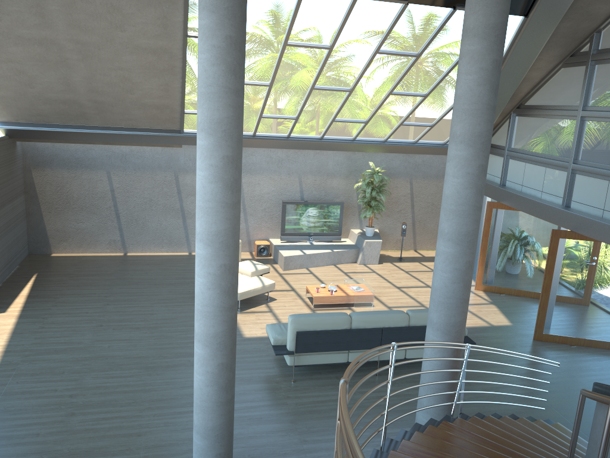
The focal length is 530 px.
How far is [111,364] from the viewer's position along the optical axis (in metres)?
7.47

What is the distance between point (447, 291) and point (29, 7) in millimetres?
6645

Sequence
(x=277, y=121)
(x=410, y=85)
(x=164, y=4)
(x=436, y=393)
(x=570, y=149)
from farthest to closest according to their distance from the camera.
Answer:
(x=277, y=121) → (x=410, y=85) → (x=570, y=149) → (x=164, y=4) → (x=436, y=393)

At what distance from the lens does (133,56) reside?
8.50 m

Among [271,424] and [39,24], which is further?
[39,24]

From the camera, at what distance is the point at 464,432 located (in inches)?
183

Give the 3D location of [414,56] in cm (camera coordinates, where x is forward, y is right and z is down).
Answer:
(883, 183, -288)

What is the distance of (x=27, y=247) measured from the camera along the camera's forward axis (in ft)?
39.6

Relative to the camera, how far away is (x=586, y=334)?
29.5 ft

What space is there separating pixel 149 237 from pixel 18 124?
3760mm

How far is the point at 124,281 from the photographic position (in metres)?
10.8

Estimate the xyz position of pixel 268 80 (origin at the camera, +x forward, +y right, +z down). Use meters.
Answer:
(9.38, -0.64, -2.63)

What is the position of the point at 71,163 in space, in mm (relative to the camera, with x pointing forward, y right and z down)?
(11941, -5285, -1474)

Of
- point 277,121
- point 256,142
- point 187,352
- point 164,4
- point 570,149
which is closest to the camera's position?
point 164,4

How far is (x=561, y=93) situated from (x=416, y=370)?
5630 mm

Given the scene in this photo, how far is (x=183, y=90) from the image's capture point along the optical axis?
31.1 feet

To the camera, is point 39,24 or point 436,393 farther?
point 39,24

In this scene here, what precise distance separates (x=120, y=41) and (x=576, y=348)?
8.92 metres

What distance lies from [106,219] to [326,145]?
17.8ft

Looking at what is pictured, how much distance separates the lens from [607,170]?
8.19 m

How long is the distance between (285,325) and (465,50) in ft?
15.1

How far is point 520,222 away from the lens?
36.2 feet

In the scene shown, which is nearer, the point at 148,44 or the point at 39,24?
the point at 39,24
